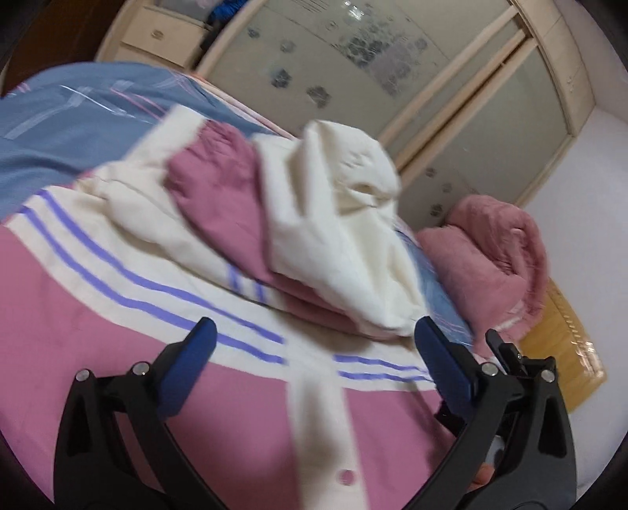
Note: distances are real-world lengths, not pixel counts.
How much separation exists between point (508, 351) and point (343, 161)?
0.209 meters

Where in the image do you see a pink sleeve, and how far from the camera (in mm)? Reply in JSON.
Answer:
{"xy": [219, 204], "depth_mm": 164}

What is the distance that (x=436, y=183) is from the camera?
105.9 cm

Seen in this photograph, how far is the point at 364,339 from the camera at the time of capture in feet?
0.834

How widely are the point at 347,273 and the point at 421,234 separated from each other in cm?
102.5

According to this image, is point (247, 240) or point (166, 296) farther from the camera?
point (247, 240)

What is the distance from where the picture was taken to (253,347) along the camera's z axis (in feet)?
0.517

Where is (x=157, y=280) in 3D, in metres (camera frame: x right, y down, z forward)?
(-0.104, 0.020, 0.135)

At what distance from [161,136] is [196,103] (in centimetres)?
27.9

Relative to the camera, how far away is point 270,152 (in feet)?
0.685

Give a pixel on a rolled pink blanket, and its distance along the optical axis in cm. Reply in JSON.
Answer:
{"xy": [499, 251], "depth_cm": 71.0}

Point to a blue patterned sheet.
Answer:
(59, 129)

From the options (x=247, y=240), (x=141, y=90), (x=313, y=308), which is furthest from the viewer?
(x=141, y=90)

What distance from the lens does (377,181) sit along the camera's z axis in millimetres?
224

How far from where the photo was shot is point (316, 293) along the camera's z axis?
19.1 cm

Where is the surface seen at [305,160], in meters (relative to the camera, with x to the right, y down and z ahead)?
(-0.007, -0.069, 0.179)

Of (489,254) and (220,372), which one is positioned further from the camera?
(489,254)

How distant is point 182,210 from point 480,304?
0.836 meters

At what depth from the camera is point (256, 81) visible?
2.421 ft

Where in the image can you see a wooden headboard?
(565, 346)

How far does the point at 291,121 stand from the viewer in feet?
2.808
